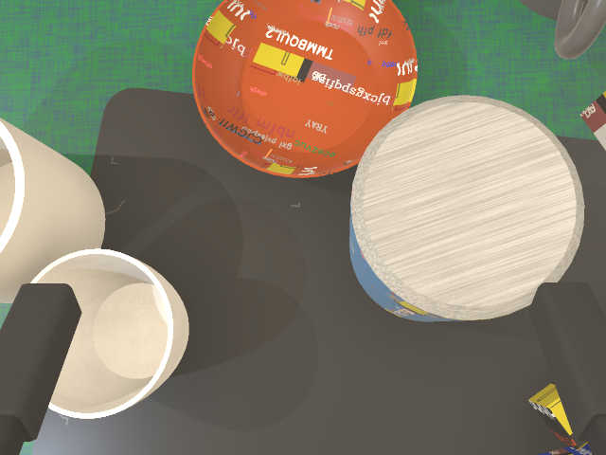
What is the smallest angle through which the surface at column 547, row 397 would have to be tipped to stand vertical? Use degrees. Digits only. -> 0
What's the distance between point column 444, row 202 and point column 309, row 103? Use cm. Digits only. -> 13.7
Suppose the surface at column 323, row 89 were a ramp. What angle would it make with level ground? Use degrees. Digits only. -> 0
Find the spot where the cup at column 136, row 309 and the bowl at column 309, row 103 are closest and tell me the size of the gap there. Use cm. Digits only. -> 6.5
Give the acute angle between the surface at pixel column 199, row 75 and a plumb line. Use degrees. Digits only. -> 25
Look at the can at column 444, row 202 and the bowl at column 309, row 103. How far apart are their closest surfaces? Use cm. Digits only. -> 1.1
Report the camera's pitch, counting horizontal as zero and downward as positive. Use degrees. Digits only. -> 80
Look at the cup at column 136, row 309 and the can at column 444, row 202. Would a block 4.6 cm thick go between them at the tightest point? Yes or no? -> Yes.
